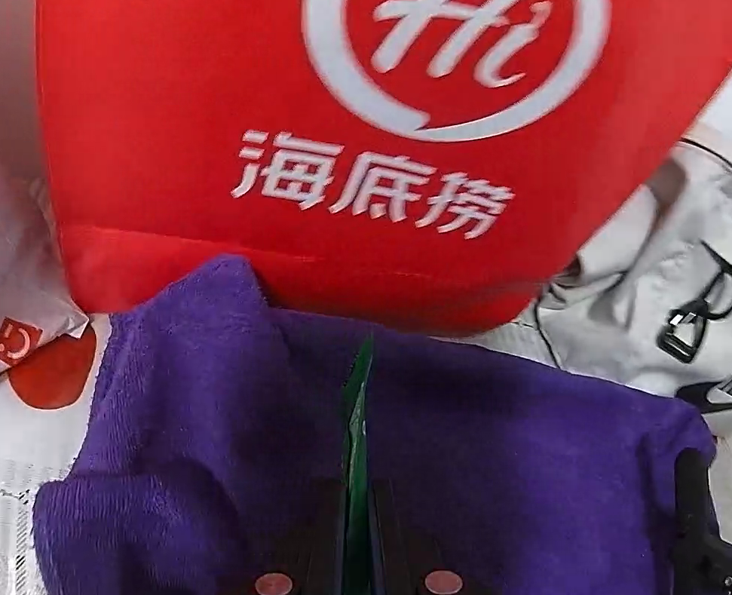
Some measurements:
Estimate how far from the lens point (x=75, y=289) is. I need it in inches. about 6.7 inches
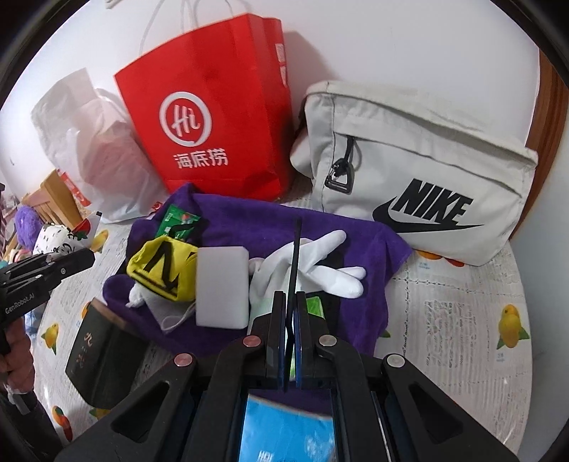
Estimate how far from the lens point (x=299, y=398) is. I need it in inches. about 5.7 inches
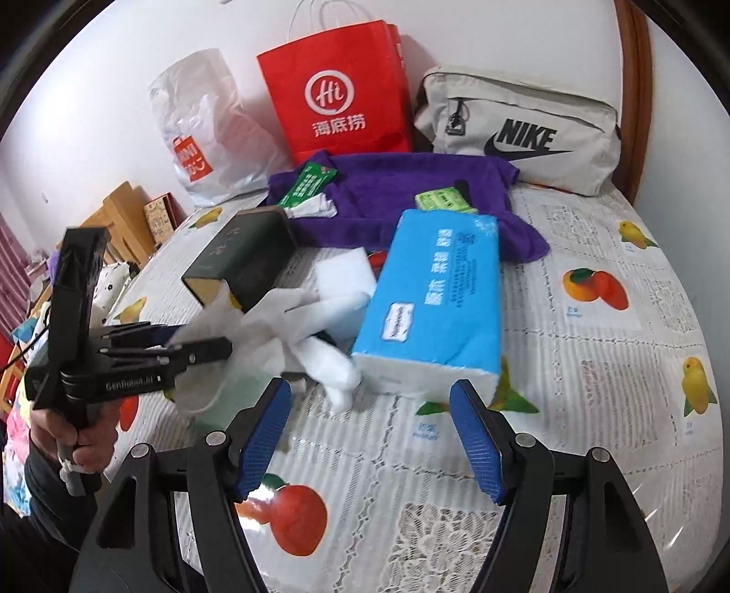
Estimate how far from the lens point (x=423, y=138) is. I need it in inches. about 17.6 inches
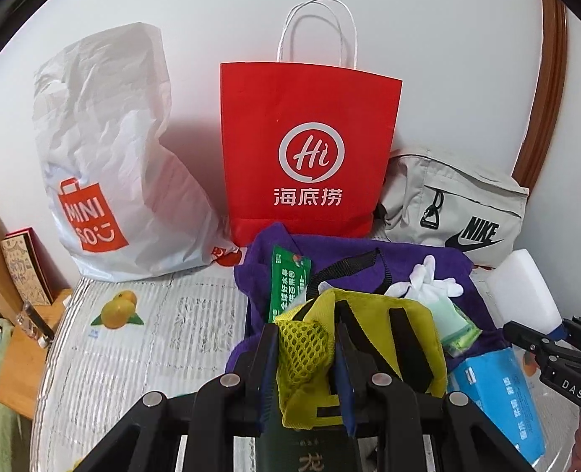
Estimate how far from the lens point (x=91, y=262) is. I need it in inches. about 11.2 inches
